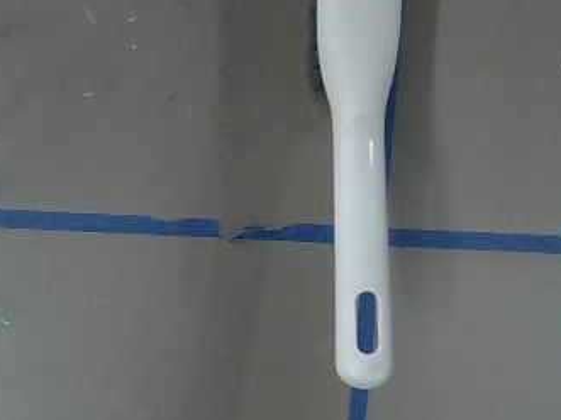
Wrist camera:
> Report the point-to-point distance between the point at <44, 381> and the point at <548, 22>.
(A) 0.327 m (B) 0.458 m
(A)
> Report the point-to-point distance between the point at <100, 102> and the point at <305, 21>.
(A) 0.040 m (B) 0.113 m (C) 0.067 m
(B)
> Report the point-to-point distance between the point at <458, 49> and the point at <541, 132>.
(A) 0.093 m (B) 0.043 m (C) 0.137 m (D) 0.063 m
(D)
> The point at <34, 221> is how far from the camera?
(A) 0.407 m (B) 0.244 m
(A)
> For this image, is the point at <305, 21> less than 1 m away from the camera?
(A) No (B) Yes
(B)
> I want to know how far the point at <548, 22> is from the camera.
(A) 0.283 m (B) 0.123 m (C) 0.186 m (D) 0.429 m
(D)
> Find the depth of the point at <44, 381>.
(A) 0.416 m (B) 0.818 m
(A)
